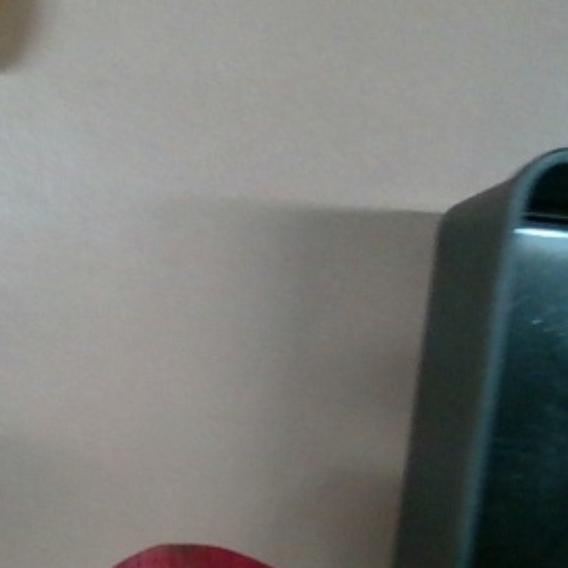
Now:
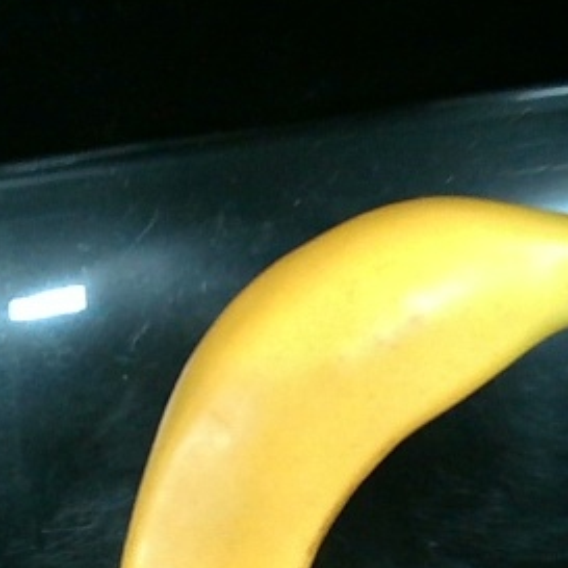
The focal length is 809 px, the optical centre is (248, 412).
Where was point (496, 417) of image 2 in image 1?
out of view
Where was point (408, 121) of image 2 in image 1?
out of view
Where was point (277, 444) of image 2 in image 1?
out of view
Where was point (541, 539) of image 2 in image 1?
out of view
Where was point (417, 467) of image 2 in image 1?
out of view
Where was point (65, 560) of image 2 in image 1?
out of view
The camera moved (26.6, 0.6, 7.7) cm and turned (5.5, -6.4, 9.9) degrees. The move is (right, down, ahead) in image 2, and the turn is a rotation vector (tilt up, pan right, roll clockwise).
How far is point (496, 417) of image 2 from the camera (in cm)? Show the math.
Same point in image 1: out of view, so can't triangulate
Estimated depth ≈ 23.5 cm
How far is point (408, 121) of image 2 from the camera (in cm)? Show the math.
Same point in image 1: out of view, so can't triangulate
Estimated depth ≈ 23.0 cm
